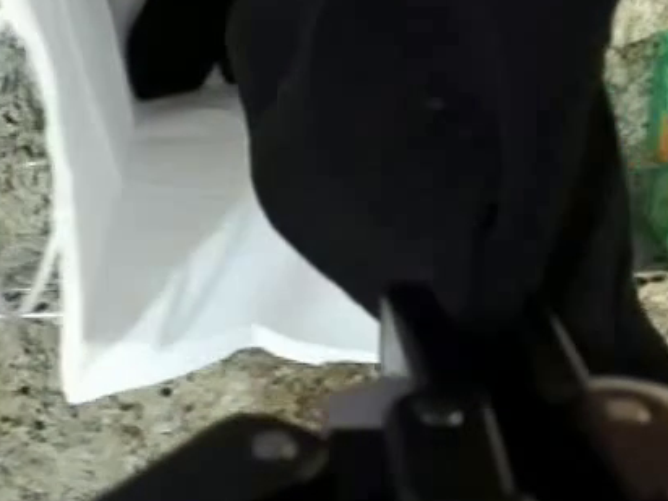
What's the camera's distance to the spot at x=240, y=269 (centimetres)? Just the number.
51.7

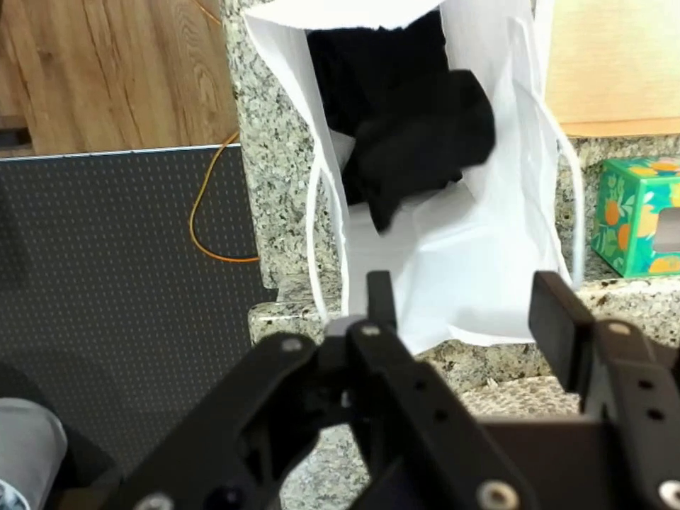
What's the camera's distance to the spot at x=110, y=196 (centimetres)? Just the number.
152.5

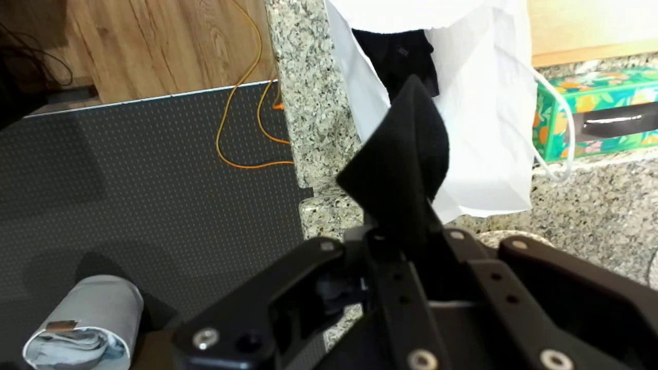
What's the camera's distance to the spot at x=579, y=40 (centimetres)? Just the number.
65.5

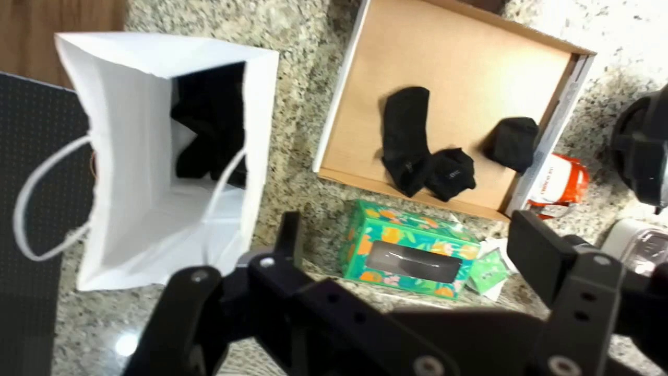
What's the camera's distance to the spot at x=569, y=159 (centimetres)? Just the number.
72.3

